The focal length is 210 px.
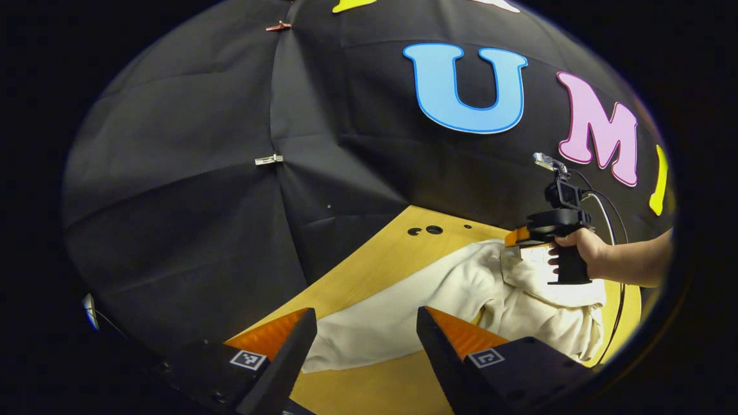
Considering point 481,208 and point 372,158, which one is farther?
point 372,158

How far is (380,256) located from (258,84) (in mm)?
712

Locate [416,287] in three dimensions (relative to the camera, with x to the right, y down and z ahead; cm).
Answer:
(9.9, 18.5, 38.8)

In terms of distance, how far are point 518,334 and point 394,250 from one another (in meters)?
0.38

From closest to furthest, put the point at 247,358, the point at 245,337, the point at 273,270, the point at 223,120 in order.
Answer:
the point at 247,358 < the point at 245,337 < the point at 223,120 < the point at 273,270

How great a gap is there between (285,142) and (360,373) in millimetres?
733

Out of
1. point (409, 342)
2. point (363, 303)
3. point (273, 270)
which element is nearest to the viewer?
point (409, 342)

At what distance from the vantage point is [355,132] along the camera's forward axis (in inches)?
26.41

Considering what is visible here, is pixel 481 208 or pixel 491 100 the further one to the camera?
pixel 481 208

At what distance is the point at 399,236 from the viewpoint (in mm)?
589

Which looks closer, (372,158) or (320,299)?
(320,299)

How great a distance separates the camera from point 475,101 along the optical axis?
1.349ft

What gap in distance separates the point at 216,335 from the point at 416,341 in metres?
0.79

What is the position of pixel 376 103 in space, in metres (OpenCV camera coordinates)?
(0.024, -0.369, 0.565)

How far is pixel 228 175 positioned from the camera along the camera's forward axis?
51.3 cm

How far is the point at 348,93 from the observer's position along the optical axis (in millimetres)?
583

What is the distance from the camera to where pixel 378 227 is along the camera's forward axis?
81.2cm

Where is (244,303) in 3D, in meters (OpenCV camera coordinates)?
(-0.478, 0.406, 0.597)

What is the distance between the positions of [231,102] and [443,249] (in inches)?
31.18

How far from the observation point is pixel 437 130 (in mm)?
526

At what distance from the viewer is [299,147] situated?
2.165 feet

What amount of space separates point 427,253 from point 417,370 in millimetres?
343

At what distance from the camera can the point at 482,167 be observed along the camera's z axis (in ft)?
1.71
